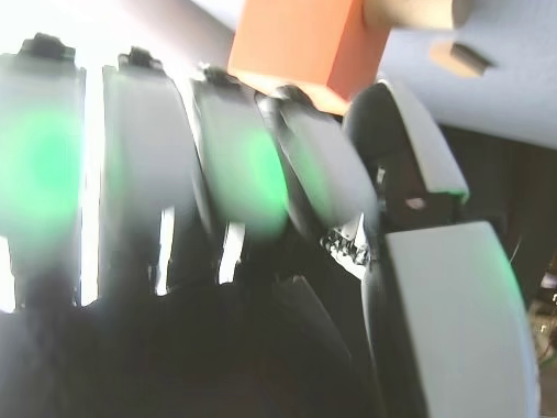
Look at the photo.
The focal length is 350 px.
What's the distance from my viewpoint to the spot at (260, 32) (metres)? I'd say 0.297 metres.
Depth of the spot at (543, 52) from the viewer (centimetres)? It's 32.4 centimetres away.
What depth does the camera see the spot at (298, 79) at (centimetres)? The camera is 28.7 centimetres from the spot at (298, 79).
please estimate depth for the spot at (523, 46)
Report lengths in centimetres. It's about 32.8 centimetres away.
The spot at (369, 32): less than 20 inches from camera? Yes.
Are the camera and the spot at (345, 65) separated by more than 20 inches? No.
